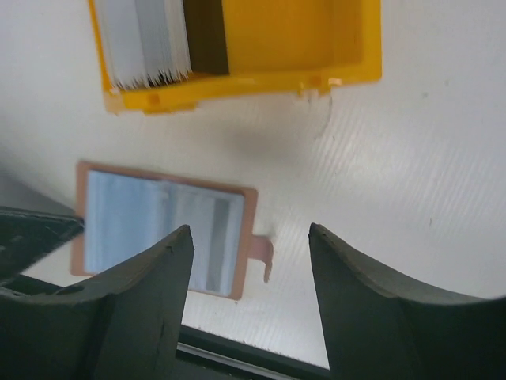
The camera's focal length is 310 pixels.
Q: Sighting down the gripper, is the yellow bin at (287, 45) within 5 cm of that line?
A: Yes
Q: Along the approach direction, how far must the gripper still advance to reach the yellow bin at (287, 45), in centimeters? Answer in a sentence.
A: Along the gripper's pointing direction, the yellow bin at (287, 45) lies ahead of the fingertips by 14.7 cm.
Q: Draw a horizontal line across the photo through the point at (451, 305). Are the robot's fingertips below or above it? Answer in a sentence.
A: In the photo, the robot's fingertips are above the point at (451, 305).
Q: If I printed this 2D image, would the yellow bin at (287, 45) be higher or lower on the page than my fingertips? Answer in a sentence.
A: The yellow bin at (287, 45) is higher in the 2D image.
